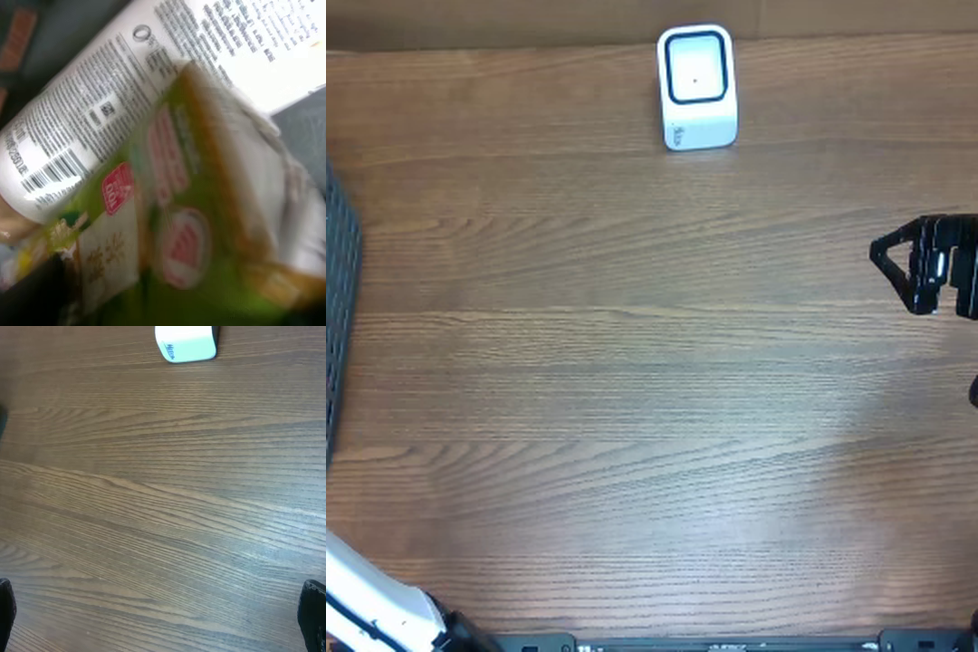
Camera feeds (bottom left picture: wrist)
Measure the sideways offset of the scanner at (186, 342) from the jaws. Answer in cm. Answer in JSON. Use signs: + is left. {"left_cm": -4.4}
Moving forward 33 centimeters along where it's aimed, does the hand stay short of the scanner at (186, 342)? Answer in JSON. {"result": true}
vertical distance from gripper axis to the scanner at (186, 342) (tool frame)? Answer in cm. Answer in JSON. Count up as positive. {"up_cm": 8.7}
